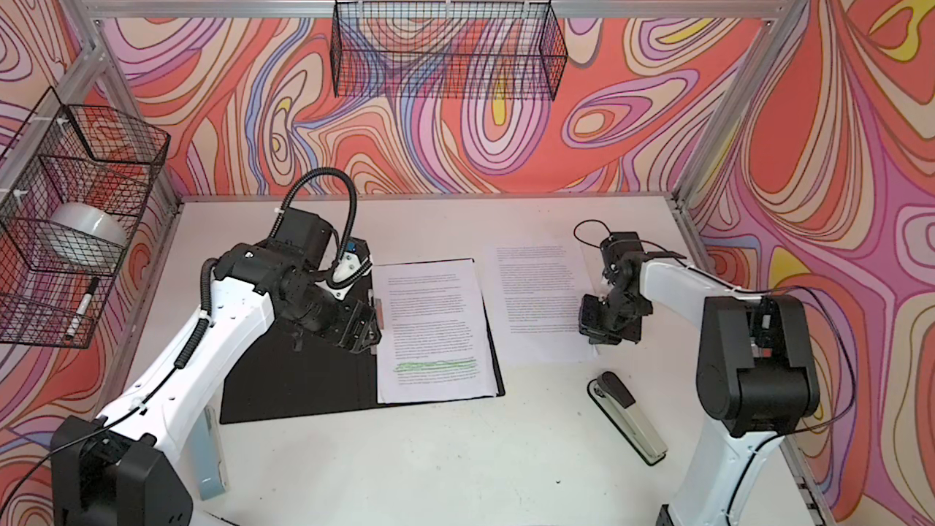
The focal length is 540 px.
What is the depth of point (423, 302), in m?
1.054
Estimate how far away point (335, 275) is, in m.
0.726
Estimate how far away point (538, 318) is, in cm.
103.9
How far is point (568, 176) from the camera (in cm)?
124.2
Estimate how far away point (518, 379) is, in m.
0.948
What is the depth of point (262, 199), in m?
1.274
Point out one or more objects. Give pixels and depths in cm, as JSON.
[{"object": "blue folder with black inside", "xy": [435, 340], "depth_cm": 99.6}, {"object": "white tape roll", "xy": [87, 216], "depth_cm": 75.4}]
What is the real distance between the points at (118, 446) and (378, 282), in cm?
66.4
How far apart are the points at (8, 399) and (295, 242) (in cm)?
50.3
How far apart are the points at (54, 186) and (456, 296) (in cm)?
70.6
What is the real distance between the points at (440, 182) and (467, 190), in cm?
7.0
